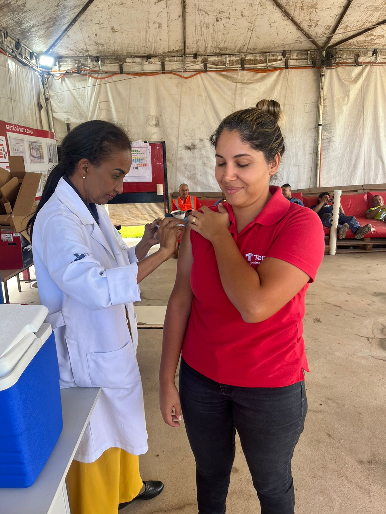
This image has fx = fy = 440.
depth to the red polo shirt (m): 1.24
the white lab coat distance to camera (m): 1.40
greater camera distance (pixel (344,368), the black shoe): pixel (344,368)
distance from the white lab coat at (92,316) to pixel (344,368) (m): 1.86
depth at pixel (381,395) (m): 2.43
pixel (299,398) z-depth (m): 1.26
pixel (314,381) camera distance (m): 2.58
